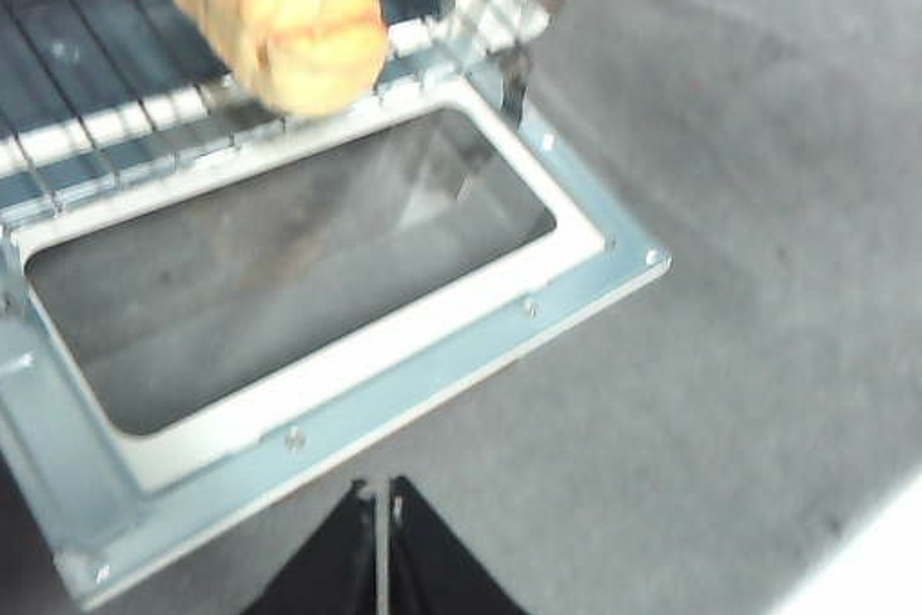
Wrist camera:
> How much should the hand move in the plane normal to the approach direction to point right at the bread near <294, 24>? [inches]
1.3 in left / 2.5 in up
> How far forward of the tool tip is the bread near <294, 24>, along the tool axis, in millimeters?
205 mm
